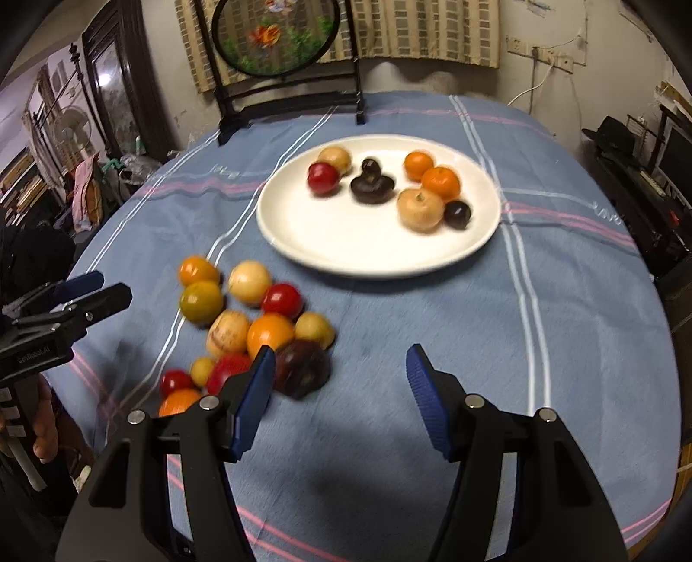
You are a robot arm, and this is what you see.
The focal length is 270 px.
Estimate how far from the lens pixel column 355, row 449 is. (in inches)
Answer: 5.6 in.
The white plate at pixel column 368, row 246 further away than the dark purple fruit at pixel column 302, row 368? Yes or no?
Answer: Yes.
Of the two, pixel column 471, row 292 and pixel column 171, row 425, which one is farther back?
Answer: Pixel column 471, row 292.
